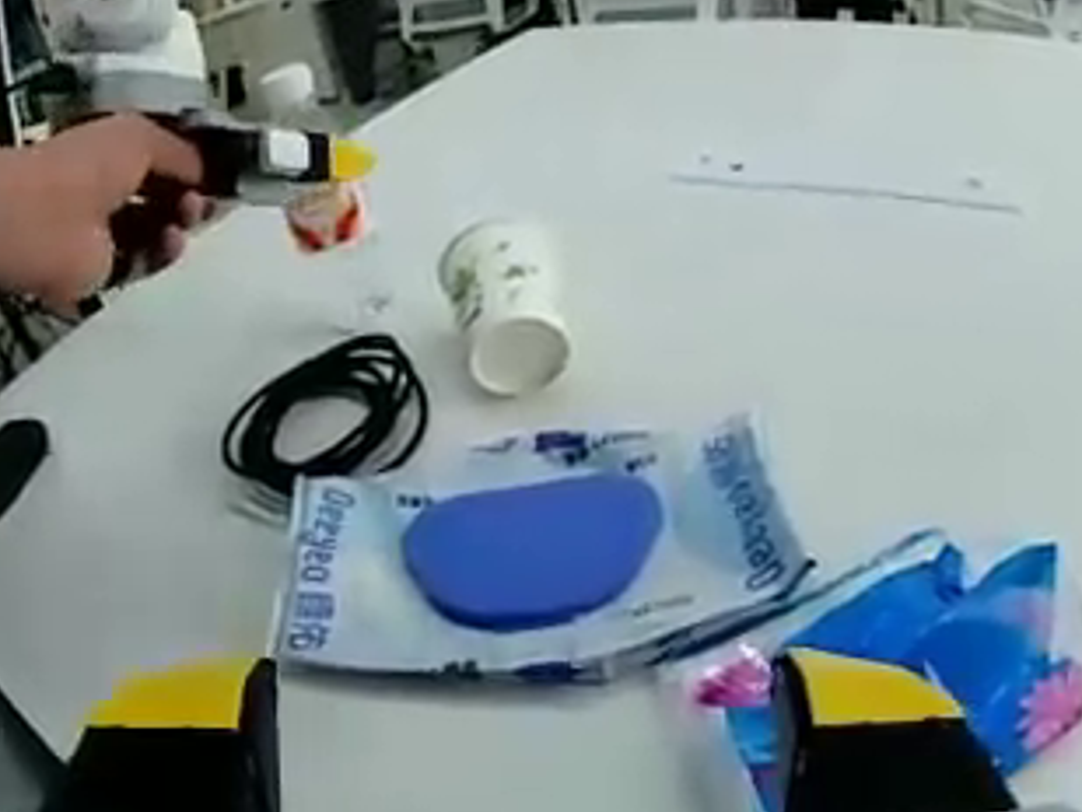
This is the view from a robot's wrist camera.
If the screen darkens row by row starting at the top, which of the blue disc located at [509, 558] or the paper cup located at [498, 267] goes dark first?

The paper cup.

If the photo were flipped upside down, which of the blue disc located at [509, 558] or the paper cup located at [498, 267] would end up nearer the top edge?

The blue disc.

